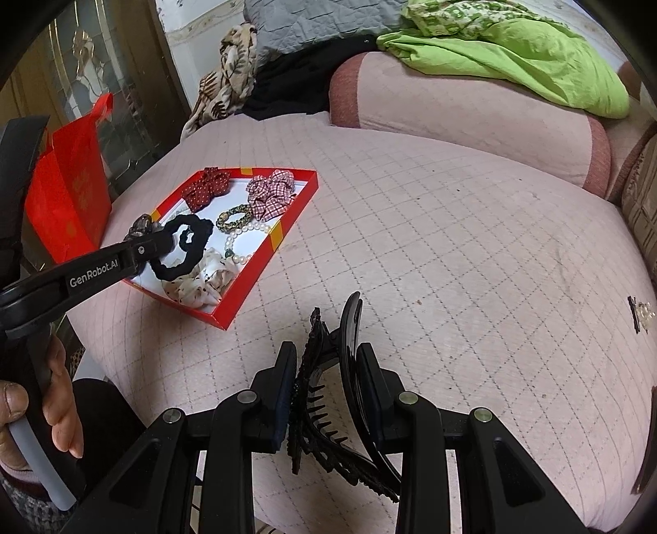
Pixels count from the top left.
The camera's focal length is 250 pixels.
Say the depth of point (158, 155).

903 millimeters.

Can you tell how far point (531, 339) is from the camera?

187 millimeters.

Does point (298, 433) fall at a range of less than 190 millimeters from the camera? Write 1 for yes and 0 for no.

1

Find the difference in distance from the camera, point (434, 246) versus point (375, 402).

200 millimeters.

